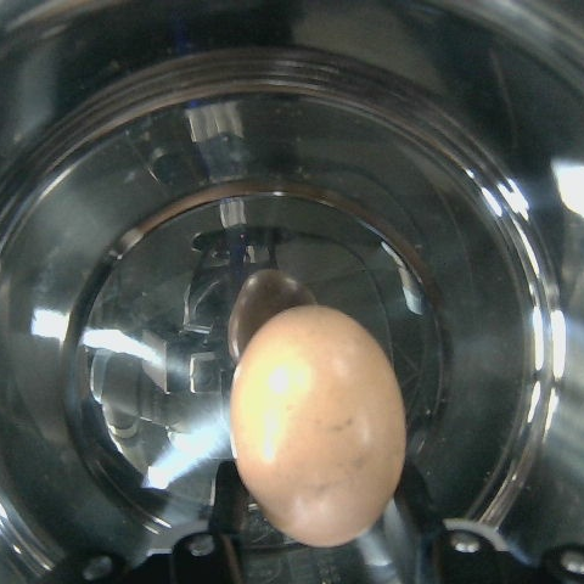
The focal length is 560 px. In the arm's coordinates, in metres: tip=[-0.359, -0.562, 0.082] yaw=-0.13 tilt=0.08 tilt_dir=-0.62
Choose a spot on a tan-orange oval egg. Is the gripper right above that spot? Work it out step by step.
Tan-orange oval egg: pixel (319, 434)
Spot straight below the gripper: (315, 496)
Gap right in the picture ~ -0.004 m
Gap up in the picture ~ 0.031 m
Picture right, in the arm's axes = (cos(yaw), sin(yaw)) = (cos(-0.13), sin(-0.13)) = (0.992, -0.130)
Picture up, in the arm's axes = (-sin(yaw), cos(yaw)) = (0.130, 0.992)
Move = gap right * picture right + gap up * picture up = -0.004 * (0.992, -0.130) + 0.031 * (0.130, 0.992) = (0.000, 0.031) m
Goal = tip + move = (-0.359, -0.562) + (0.000, 0.031) = (-0.359, -0.531) m
Length of the move = sqrt(0.000**2 + 0.031**2) = 0.031 m
Lined up (within 0.02 m)? 0.031 >= 0.02, so no
